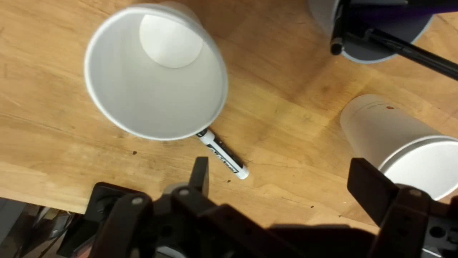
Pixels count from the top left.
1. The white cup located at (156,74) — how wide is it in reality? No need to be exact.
It's about 9 cm across.
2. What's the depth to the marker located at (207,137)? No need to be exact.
Approximately 32 cm.
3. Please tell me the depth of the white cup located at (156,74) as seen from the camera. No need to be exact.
25 cm, roughly.
